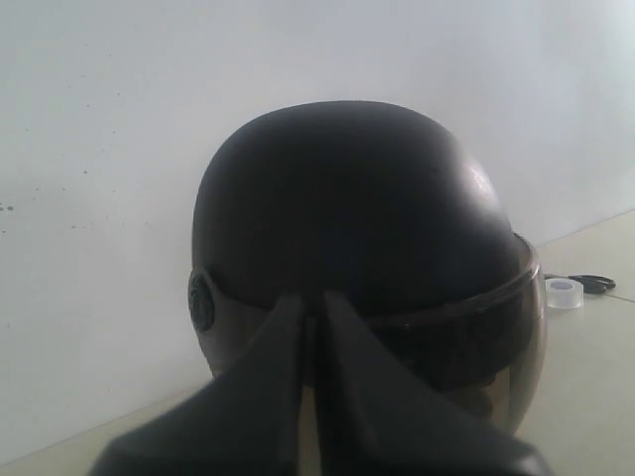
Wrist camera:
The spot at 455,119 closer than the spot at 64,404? no
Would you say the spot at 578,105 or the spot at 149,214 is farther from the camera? the spot at 578,105
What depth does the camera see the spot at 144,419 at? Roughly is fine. 67 cm
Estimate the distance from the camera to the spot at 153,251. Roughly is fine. 65 cm
